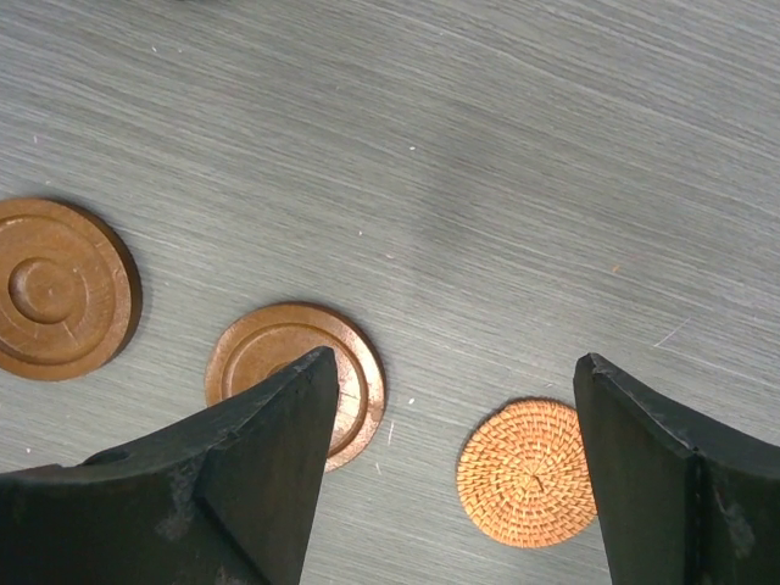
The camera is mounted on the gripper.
how far forward along the approach axis is the wooden coaster seen at (46, 273) relative to the finger tips
Answer: 129 millimeters.
The gripper must shift which way to line up with the wooden coaster seen at (46, 273), left or right?
Answer: Left.
Report fingertip-to-woven coaster seen at (523, 478) range.
Answer: 213 millimeters.
